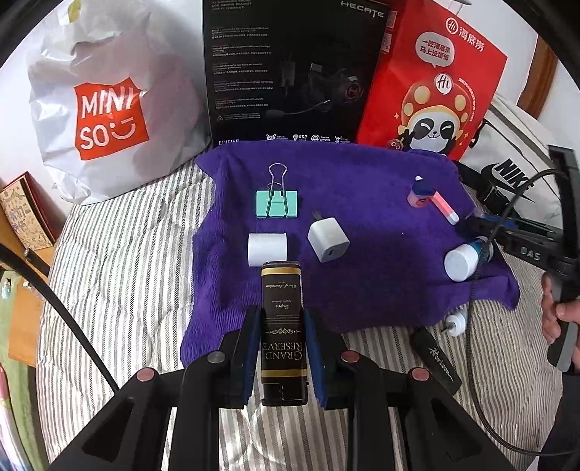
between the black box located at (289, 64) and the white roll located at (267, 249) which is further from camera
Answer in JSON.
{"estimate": "black box"}
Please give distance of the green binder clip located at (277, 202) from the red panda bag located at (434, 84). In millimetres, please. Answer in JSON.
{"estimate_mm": 282}
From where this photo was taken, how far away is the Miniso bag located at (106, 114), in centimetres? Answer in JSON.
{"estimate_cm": 14.5}
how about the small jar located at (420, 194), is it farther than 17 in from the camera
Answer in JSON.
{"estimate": false}
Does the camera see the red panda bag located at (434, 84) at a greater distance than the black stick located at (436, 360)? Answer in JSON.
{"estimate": true}
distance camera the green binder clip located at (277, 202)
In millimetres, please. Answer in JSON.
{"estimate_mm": 232}
